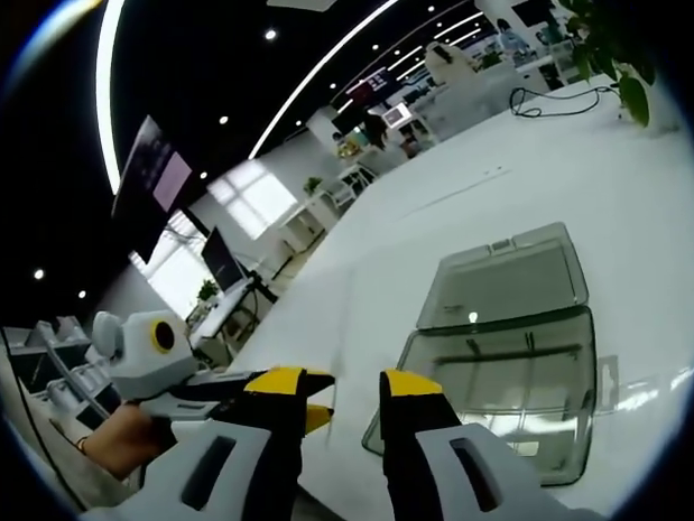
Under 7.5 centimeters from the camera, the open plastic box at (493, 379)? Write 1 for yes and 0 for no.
0
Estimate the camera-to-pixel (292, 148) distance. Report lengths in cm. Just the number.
536
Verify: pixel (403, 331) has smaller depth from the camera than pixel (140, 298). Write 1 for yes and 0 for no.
1
